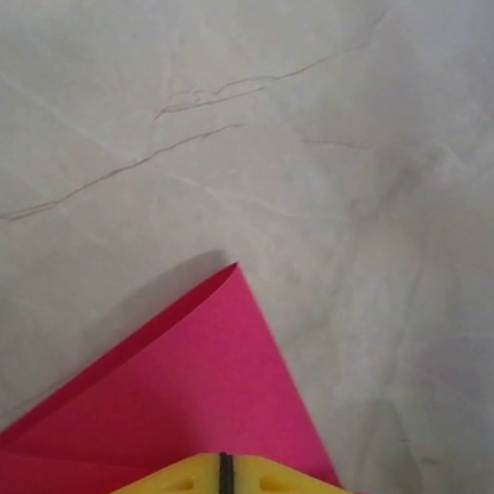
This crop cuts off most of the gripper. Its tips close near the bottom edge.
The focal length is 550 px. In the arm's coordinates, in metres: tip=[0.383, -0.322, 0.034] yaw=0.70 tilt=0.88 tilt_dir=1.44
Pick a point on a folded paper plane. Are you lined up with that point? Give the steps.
Folded paper plane: at (169, 404)
Where the gripper would land if it went straight down: (181, 473)
Gap right in the picture ≈ -0.006 m
Gap up in the picture ≈ 0.013 m
Picture right, in the arm's axes = (cos(yaw), sin(yaw)) = (cos(0.70), sin(0.70)) = (0.765, 0.644)
Picture up, in the arm's axes = (-sin(yaw), cos(yaw)) = (-0.644, 0.765)
Move = gap right × picture right + gap up × picture up = -0.006 × (0.765, 0.644) + 0.013 × (-0.644, 0.765) = (-0.013, 0.006) m
New position = tip + move = (0.383, -0.322) + (-0.013, 0.006) = (0.370, -0.316) m
Distance to move = √((-0.013)² + 0.006²) = 0.014 m
Lined up (within 0.02 m)? 0.014 < 0.02, so yes
